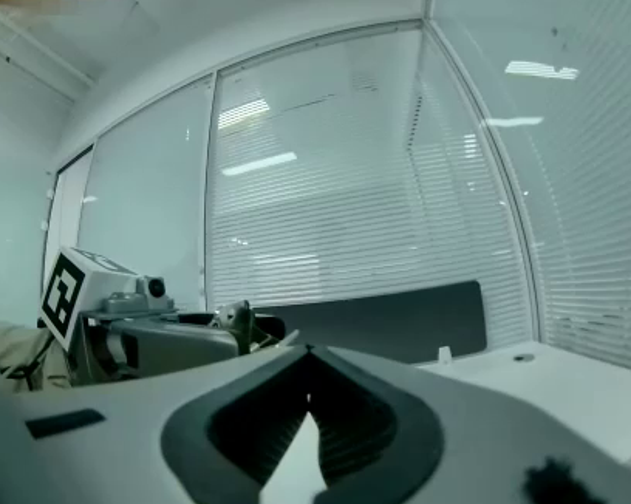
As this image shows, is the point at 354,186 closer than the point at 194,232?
Yes

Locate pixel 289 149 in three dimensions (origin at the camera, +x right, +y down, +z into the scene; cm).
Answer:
(-10.9, -43.8, 93.3)

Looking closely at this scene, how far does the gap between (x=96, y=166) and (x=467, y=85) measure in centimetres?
237.1

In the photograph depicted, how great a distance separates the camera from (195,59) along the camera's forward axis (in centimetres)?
114.4

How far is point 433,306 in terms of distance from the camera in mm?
709

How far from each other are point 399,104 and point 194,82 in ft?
3.950

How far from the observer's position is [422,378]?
76 mm

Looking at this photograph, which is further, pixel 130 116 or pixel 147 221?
pixel 130 116

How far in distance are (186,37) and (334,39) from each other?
4.109 ft

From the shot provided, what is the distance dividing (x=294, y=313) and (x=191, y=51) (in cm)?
183.3

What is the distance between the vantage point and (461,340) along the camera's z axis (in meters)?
0.674

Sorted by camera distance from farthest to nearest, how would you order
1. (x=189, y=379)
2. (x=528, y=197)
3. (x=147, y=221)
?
(x=147, y=221), (x=528, y=197), (x=189, y=379)

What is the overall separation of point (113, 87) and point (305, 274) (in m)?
2.369

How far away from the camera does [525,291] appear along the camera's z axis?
676 millimetres

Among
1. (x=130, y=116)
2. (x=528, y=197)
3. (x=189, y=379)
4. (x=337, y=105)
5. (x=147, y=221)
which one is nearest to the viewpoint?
(x=189, y=379)

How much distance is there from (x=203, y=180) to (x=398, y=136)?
0.877m

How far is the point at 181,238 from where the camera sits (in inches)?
38.59

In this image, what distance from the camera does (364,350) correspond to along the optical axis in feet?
2.449

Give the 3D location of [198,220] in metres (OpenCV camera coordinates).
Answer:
(-0.517, -0.134, 0.960)

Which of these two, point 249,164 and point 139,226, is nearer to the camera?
point 249,164

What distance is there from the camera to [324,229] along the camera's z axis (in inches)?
34.00

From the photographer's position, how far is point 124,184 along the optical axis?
44.74 inches

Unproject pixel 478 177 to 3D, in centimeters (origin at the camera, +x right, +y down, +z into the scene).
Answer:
(63.9, -28.0, 77.7)
